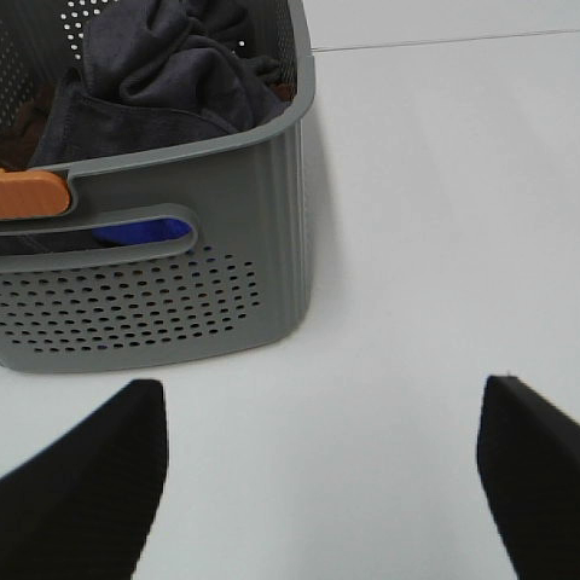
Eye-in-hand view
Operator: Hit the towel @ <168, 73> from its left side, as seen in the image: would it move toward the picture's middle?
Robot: yes
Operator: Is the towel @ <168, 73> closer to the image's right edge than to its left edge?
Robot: no
